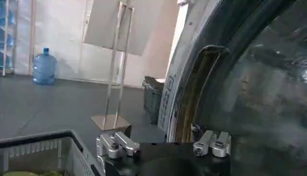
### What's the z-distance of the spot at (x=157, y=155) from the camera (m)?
Around 0.131 metres.

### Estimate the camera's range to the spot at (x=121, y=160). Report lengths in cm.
The depth is 12.1 centimetres.

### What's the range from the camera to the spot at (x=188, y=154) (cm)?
It's roughly 13.2 centimetres from the lens.

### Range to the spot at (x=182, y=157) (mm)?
About 126 millimetres from the camera.

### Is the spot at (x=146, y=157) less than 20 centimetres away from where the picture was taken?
yes

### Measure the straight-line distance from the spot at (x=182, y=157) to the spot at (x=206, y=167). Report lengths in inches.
Around 0.8 inches, point to point.

